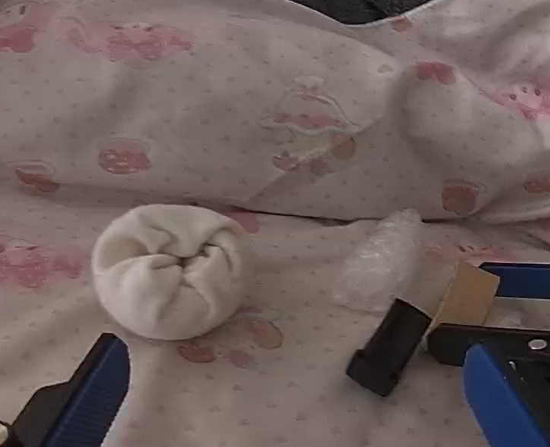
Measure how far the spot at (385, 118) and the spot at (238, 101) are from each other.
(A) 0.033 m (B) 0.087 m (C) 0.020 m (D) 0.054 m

(B)

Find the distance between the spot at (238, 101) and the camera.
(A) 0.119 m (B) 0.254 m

(B)

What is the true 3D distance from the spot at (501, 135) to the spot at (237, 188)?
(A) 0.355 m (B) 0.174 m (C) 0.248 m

(B)

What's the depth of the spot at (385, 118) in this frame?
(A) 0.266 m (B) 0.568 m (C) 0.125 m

(A)

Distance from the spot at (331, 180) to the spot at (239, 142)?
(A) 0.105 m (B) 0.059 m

(B)

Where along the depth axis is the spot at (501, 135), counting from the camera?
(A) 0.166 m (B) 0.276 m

(B)

